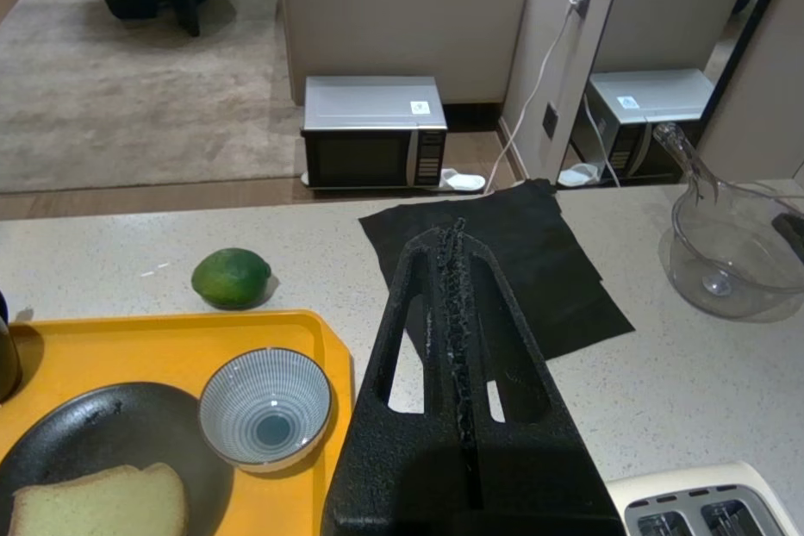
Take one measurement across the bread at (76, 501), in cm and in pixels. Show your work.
Actual size ≈ 14.2 cm
Edge pixels: (14, 499), (187, 506)
Size in pixels = √((187 − 14)² + (506 − 499)²) = 173 px
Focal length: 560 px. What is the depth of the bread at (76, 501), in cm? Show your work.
Distance = focal length × actual size / size in pixels = 560 × 14.2 / 173 = 46.0 cm
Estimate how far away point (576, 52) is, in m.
1.596
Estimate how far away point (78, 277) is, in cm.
64.2
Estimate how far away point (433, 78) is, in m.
2.086
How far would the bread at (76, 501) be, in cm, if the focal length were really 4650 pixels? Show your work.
Distance = focal length × actual size / size in pixels = 4650 × 14.2 / 173 = 381.7 cm
